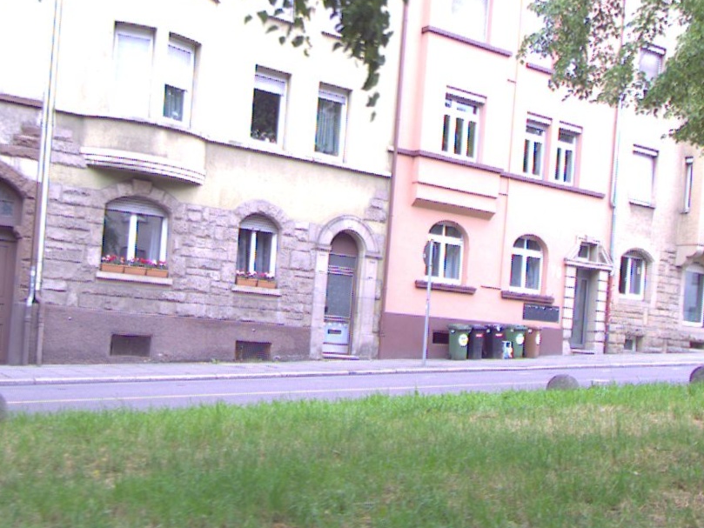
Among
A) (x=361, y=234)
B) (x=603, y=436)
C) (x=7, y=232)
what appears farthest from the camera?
(x=361, y=234)

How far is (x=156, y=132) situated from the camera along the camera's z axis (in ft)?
60.7

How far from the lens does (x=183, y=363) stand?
56.5ft

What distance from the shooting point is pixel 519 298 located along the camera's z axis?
25816 millimetres

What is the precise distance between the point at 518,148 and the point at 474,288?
4249 mm

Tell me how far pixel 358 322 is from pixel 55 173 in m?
8.54

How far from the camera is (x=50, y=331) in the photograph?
17.4 metres

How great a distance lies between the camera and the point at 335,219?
21775 millimetres

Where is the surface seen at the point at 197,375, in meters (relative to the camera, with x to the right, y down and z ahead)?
(-2.87, 1.99, 15.60)

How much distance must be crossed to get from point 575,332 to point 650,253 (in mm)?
4055

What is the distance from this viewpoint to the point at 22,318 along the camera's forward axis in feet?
55.7

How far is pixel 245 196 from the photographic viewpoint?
20295 mm

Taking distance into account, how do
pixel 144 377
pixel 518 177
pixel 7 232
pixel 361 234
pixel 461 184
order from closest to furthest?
1. pixel 144 377
2. pixel 7 232
3. pixel 361 234
4. pixel 461 184
5. pixel 518 177

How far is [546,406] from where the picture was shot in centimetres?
925

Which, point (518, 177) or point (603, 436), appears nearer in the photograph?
point (603, 436)

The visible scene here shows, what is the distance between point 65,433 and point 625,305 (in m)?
24.6

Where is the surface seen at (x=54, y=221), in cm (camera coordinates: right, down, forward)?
(-626, -87, 1757)

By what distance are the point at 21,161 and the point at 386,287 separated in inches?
389

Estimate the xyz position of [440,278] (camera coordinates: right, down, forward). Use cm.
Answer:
(239, 41, 2378)

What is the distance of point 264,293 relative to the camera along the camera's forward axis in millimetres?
20616

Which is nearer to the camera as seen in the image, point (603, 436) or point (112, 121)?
point (603, 436)

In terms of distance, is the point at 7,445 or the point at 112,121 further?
the point at 112,121

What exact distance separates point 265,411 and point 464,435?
6.79 ft
